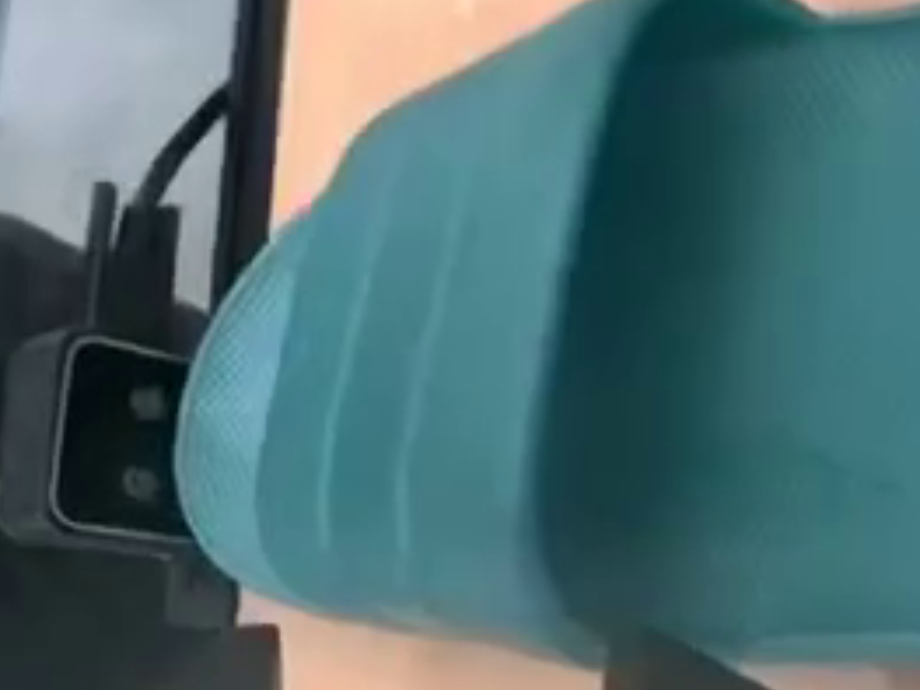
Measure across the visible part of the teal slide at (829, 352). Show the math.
True size: about 9.1 cm
Edges: (829, 19), (829, 656)
Size in pixels = 656 - 19 = 637 px
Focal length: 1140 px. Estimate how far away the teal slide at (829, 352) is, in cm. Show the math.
Distance from the camera = focal length * true size / size in pixels = 1140 * 9.1 / 637 = 16.3 cm
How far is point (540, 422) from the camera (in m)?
0.143
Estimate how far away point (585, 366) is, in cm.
17.5
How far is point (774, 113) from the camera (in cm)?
16.6
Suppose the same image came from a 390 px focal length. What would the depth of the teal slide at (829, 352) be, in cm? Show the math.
Distance from the camera = focal length * true size / size in pixels = 390 * 9.1 / 637 = 5.6 cm
